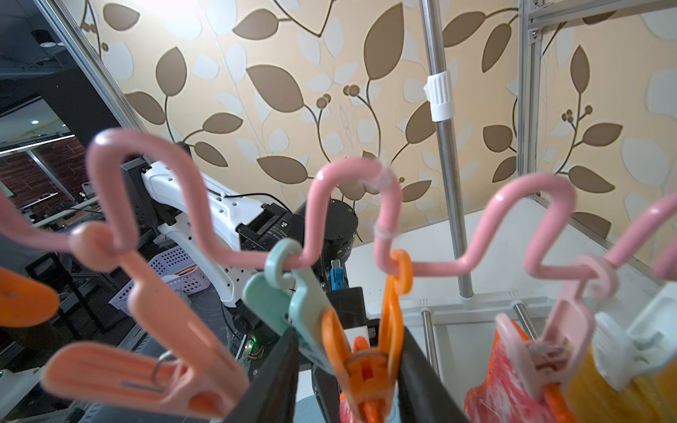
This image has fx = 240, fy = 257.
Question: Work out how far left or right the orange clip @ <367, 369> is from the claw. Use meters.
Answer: 0.008 right

